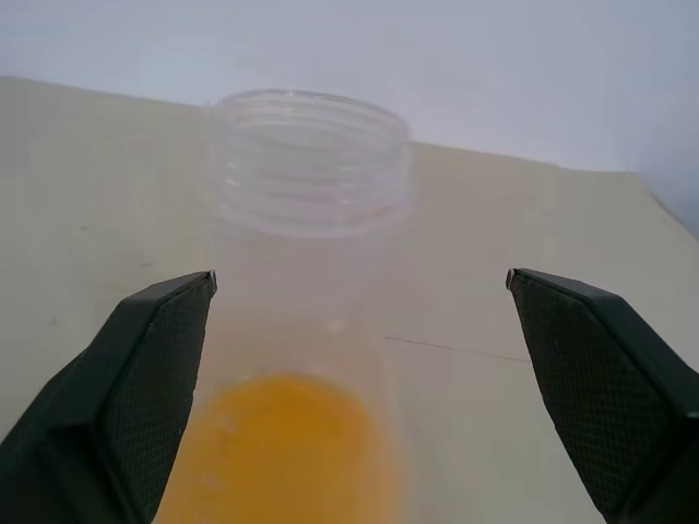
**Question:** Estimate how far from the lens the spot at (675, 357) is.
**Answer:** 6.2 cm.

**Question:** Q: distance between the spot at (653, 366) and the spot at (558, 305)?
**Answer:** 2.1 cm.

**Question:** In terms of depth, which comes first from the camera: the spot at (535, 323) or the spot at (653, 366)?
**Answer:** The spot at (653, 366).

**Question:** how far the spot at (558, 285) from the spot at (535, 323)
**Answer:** 1.1 cm.

